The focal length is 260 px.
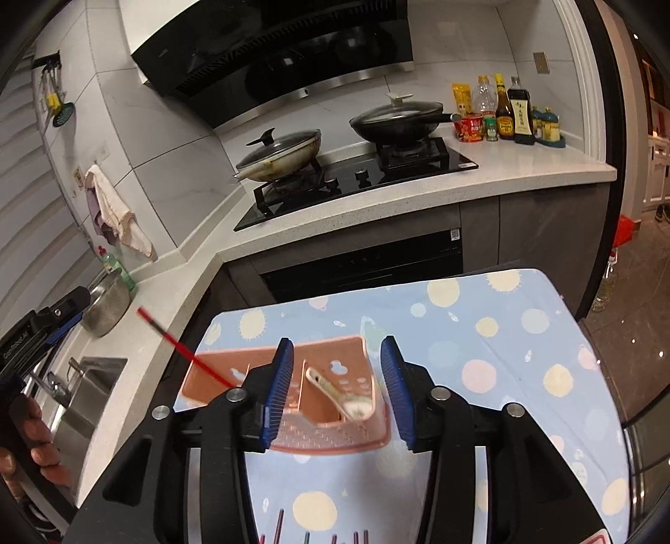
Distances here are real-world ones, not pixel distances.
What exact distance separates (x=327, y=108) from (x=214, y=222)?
0.66 m

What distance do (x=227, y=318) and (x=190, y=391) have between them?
0.29 m

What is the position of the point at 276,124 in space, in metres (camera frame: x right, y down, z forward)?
(-0.265, -0.690, 0.967)

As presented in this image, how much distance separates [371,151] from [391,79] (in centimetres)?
34.8

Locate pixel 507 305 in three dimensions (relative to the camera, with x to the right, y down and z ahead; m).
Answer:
(0.257, 0.037, 0.328)

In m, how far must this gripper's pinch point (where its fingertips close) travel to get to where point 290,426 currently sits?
0.12

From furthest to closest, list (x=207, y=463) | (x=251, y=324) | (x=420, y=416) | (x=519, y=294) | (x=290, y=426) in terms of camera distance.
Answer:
(x=251, y=324), (x=519, y=294), (x=290, y=426), (x=420, y=416), (x=207, y=463)

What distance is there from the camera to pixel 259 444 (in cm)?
6.3

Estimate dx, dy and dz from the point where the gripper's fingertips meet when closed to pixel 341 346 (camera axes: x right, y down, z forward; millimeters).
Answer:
(3, 19, 87)

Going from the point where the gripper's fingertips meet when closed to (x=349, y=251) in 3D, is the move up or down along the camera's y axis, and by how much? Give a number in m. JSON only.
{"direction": "up", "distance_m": 0.116}

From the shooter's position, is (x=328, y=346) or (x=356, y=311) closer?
(x=328, y=346)

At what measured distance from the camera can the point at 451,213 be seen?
1.952 feet

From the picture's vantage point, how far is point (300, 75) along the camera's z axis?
75.1cm

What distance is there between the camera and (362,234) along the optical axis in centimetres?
65.2

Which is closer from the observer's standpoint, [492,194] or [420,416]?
[420,416]

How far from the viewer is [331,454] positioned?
0.26 metres

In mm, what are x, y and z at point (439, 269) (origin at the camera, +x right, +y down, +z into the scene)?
(298, -35, 712)

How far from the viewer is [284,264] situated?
725 millimetres

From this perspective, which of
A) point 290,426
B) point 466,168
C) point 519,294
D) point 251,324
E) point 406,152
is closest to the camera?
point 290,426

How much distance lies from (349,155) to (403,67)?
1.520 feet

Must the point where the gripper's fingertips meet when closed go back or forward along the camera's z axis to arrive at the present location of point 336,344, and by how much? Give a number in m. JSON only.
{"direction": "forward", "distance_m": 0.086}

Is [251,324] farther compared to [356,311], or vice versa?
[251,324]

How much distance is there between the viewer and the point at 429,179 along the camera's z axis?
0.61 meters

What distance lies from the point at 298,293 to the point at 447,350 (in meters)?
0.56

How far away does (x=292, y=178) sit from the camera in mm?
863

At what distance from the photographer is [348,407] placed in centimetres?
26.8

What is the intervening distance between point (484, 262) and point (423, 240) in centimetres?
21.7
